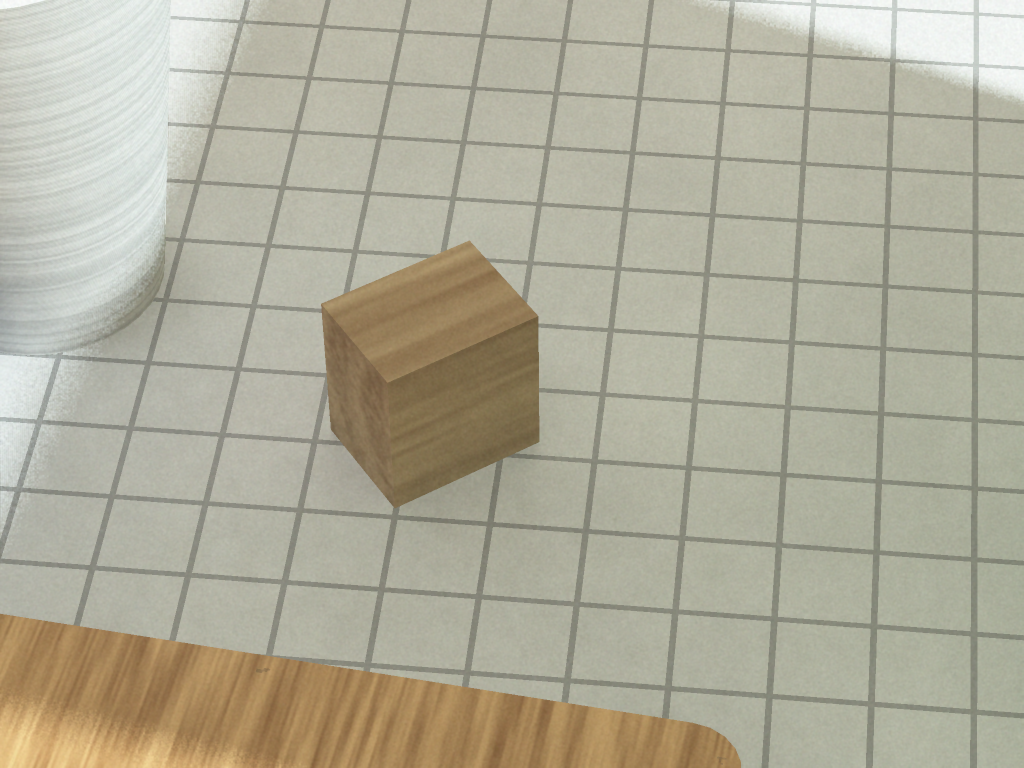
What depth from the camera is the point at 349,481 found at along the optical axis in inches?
24.16

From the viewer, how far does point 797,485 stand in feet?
2.006

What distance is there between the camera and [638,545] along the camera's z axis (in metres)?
0.601

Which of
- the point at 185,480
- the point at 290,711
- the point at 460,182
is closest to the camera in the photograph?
the point at 290,711

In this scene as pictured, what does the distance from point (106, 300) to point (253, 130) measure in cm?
7.3

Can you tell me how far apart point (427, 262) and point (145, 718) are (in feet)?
0.351

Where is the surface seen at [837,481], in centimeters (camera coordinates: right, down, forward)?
(6.5, 2.0, 61.2)

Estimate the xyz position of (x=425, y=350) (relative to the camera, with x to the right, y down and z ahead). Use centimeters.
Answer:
(-1.7, -0.6, 58.9)

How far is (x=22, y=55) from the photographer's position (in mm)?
572

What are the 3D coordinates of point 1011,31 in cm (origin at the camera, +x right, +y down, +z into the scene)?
(11.7, -8.2, 71.2)

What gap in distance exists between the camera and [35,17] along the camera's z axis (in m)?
0.566

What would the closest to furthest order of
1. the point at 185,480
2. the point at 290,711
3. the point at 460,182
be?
the point at 290,711 < the point at 185,480 < the point at 460,182

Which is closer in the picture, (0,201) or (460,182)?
(0,201)

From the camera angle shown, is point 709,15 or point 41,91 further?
point 709,15

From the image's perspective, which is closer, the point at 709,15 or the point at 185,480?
the point at 185,480

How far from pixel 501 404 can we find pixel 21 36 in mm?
119

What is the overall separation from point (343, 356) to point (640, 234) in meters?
0.093

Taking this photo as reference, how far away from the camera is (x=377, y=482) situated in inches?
24.06

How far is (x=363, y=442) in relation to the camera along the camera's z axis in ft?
1.998

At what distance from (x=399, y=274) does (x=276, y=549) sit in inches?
2.34

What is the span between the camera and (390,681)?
0.577m

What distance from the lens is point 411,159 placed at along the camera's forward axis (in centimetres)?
68.3

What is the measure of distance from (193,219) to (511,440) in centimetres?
10.0
